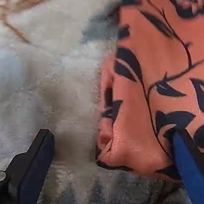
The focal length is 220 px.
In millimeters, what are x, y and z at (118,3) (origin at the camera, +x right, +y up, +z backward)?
(15, 86, -179)

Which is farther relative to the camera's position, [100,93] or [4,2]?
[4,2]

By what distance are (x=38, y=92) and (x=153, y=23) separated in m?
0.085

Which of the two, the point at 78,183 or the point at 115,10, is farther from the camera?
the point at 115,10

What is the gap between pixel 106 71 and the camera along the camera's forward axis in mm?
139

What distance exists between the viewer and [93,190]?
4.67 inches

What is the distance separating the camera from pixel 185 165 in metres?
0.093

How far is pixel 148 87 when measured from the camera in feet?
0.389

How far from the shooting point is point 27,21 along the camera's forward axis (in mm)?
156

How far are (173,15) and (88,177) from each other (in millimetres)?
122

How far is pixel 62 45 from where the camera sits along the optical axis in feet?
0.498

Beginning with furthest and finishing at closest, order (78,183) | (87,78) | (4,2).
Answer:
(4,2) > (87,78) > (78,183)

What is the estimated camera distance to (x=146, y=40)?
0.125 meters

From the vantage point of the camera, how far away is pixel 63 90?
13.8 cm

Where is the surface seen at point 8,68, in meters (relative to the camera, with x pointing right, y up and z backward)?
(-0.061, 0.021, -0.133)

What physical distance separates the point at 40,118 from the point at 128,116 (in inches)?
2.13

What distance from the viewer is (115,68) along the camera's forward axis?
115 millimetres

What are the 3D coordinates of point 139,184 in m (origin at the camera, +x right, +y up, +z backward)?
(0.021, -0.048, -0.120)

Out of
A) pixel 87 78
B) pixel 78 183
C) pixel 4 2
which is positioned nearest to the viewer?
pixel 78 183

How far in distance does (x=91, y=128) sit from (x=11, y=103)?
52 mm

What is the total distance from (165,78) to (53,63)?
0.074 metres

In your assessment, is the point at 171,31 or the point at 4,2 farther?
the point at 4,2

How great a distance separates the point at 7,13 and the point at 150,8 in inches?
4.63
